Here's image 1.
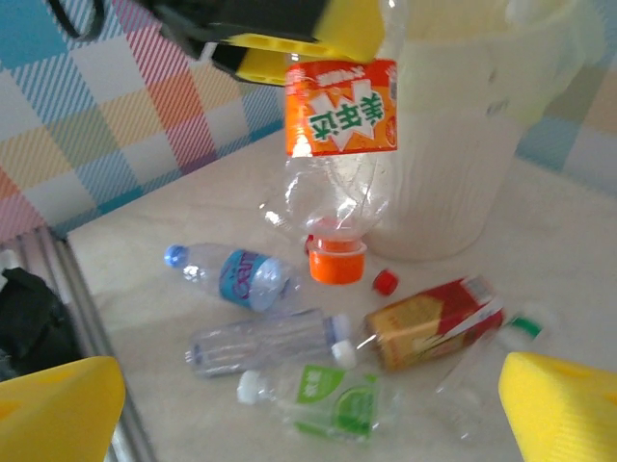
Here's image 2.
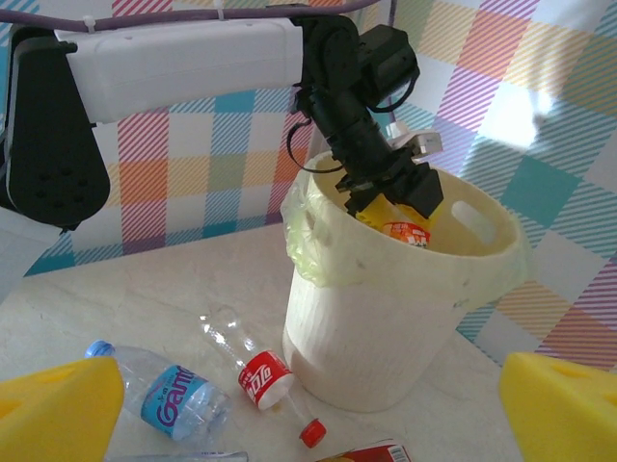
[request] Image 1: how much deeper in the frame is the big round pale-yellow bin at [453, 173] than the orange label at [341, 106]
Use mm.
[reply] 238
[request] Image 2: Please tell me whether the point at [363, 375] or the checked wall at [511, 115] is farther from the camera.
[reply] checked wall at [511, 115]
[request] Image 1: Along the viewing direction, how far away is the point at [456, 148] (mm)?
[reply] 382
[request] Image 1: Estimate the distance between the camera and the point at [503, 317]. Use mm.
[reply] 400
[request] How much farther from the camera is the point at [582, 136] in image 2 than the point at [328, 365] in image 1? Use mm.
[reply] 123
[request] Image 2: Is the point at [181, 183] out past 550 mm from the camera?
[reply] Yes.
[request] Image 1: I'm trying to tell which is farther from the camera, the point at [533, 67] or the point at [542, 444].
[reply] point at [533, 67]
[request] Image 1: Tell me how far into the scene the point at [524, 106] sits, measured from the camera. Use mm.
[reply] 360
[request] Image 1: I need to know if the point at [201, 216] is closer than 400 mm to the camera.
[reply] No.
